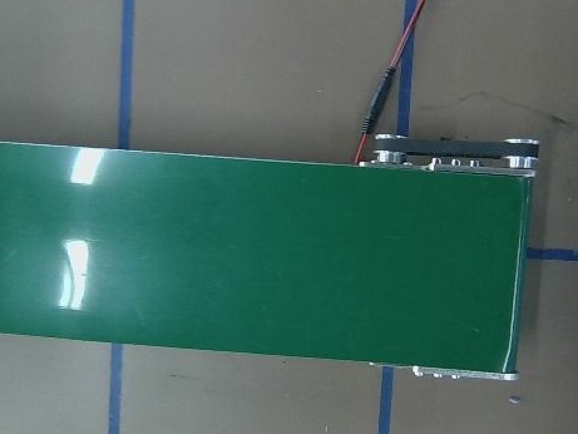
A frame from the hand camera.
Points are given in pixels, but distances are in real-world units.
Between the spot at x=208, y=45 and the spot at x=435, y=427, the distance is 0.391 meters.
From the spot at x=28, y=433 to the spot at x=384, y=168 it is 0.399 meters.
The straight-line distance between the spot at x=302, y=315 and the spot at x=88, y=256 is 0.174 meters.
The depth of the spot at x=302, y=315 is 0.446 meters.
